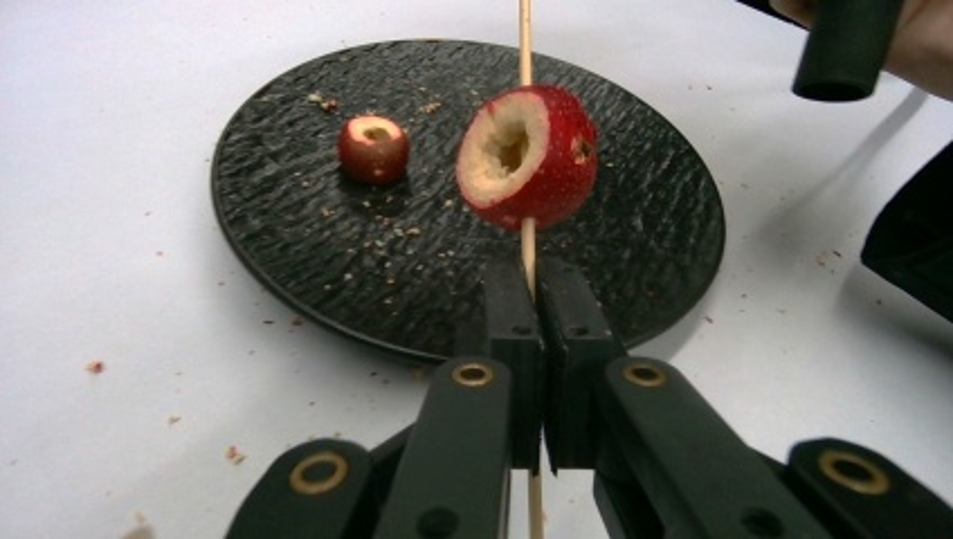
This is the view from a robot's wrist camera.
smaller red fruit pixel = (374, 147)
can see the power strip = no
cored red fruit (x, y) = (529, 158)
